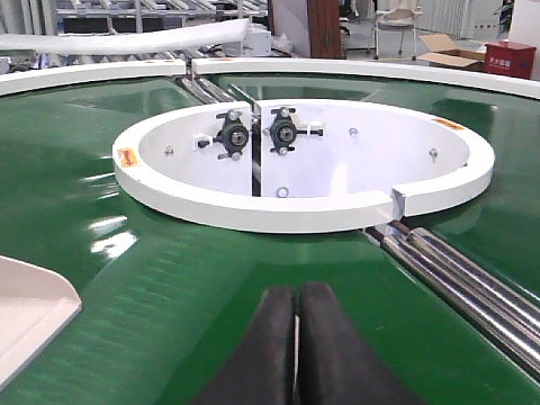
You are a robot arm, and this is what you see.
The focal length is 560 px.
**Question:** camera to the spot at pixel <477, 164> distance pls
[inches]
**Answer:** Approximately 33.4 in.

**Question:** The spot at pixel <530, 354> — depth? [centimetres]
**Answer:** The camera is 50.2 cm from the spot at pixel <530, 354>.

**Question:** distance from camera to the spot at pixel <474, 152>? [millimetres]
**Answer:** Looks like 907 mm.

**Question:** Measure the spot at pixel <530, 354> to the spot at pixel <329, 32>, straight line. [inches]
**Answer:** Around 72.3 in, point to point.

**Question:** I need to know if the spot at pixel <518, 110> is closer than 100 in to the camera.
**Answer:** yes

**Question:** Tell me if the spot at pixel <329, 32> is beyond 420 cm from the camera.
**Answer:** no

